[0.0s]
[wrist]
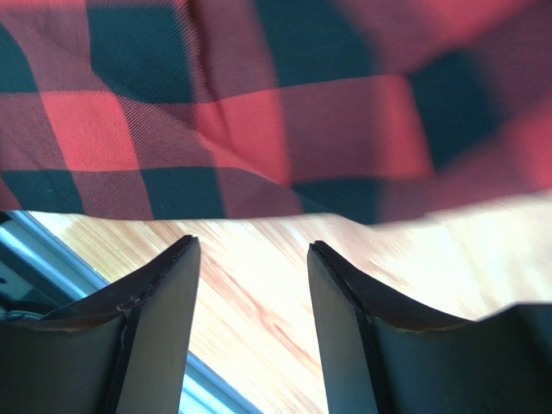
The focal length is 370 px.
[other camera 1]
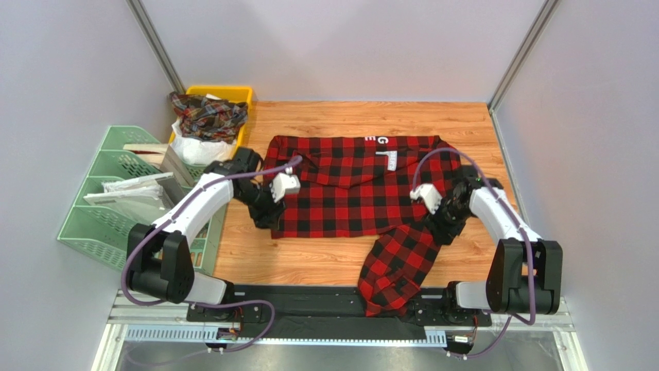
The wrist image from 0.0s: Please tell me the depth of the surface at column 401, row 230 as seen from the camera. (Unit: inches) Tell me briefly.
Maybe 7.3 inches.
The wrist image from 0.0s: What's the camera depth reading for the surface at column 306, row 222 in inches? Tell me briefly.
Approximately 7.4 inches.
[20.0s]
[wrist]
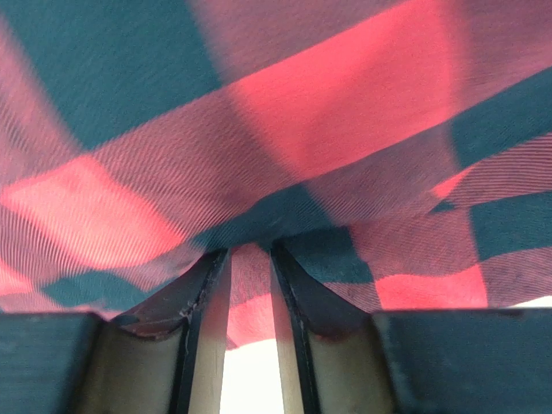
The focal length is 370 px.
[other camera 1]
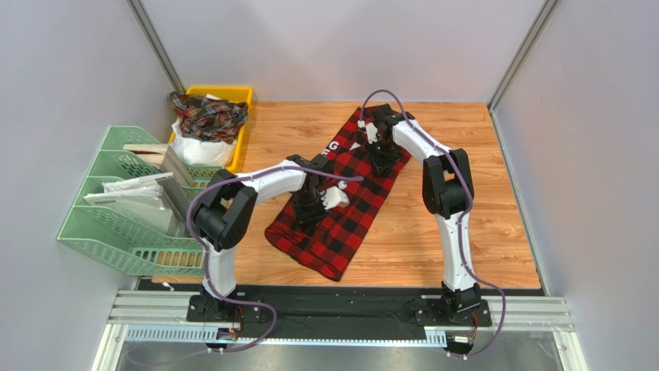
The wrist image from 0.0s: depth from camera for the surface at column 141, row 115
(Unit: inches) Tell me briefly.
The camera is 6.3 inches from the surface at column 141, row 115.
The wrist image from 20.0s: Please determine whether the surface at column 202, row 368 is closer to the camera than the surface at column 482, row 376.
No
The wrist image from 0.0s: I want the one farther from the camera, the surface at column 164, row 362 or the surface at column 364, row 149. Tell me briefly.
The surface at column 364, row 149, it's more distant.
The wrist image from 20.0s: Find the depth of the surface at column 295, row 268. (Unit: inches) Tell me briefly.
Roughly 4.4 inches.
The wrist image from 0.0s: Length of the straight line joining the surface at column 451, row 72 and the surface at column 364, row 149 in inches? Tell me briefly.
Around 1.7 inches, point to point.
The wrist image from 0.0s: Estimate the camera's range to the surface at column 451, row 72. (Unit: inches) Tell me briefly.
Close to 5.6 inches.
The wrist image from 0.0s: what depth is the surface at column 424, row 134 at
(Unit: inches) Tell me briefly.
6.1 inches, roughly.
